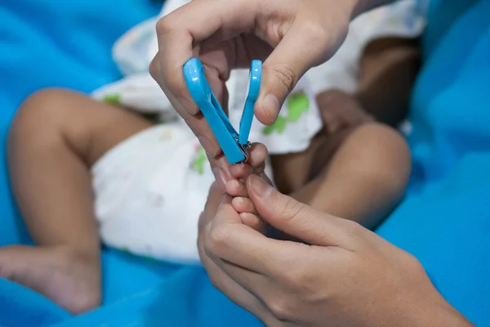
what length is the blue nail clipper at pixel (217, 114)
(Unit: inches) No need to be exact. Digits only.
3

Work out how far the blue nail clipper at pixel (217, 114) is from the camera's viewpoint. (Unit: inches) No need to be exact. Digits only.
18

